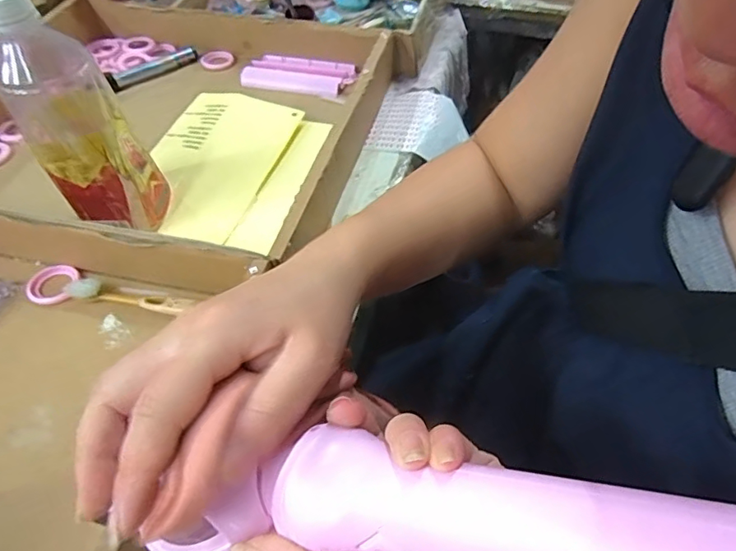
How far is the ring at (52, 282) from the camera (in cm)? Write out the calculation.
Edge pixels: (23, 290), (82, 277)
Real span ≈ 4.7 cm
Span in pixels = √((82 - 23)² + (290 - 277)²) = 60 px
Focal length ≈ 520 px
Distance from the camera = focal length × real span / span in pixels = 520 × 4.7 / 60 = 40.7 cm
